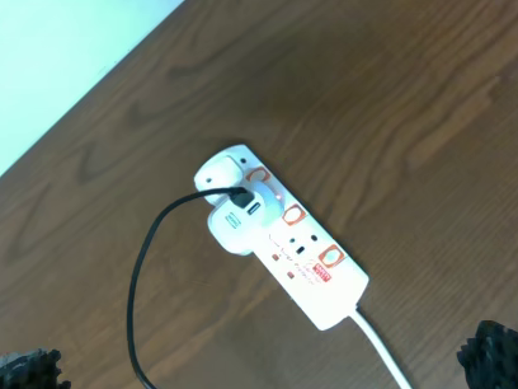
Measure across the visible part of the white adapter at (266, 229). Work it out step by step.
Actual span ~ 20.8 cm
Edges: (204, 164), (349, 316)
Span in the image = sqrt((349 - 204)**2 + (316 - 164)**2) = 210 px
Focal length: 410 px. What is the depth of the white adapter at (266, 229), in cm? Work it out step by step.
Depth = focal length * actual span / span in the image = 410 * 20.8 / 210 = 40.6 cm
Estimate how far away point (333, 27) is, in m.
0.460
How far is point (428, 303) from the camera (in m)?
0.376
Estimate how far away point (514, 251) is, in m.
0.366
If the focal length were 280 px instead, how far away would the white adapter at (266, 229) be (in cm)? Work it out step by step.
Depth = focal length * actual span / span in the image = 280 * 20.8 / 210 = 27.7 cm
